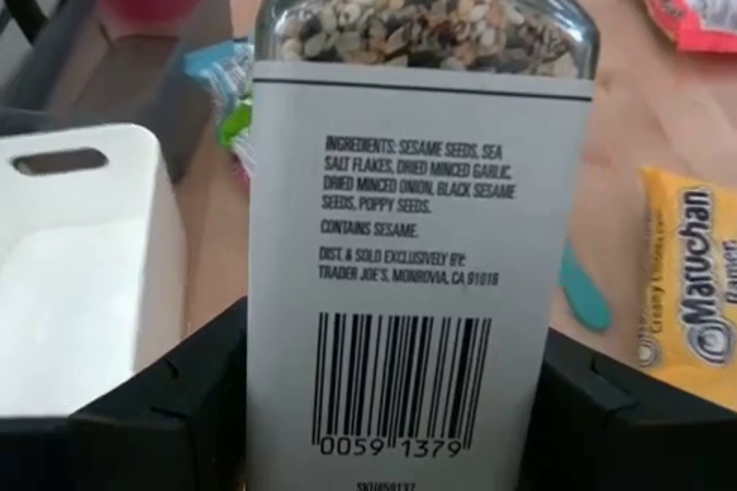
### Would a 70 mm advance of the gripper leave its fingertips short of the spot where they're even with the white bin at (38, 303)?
Yes.

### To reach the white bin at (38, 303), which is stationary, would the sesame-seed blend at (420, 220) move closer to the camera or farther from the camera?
Farther.

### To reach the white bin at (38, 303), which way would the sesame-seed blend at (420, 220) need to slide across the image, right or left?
Left.

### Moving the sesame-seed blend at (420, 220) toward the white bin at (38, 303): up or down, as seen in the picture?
Down.

